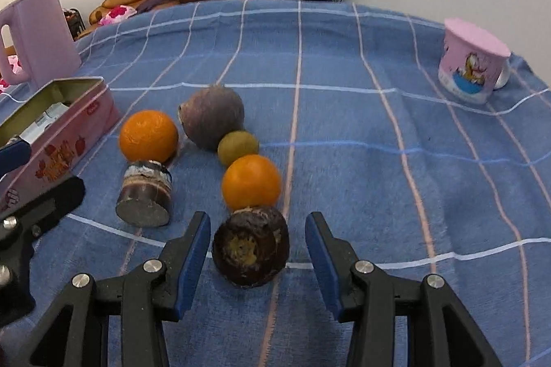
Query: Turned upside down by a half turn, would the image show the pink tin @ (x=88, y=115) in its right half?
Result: Yes
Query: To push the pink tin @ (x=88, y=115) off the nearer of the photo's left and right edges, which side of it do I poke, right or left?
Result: Right
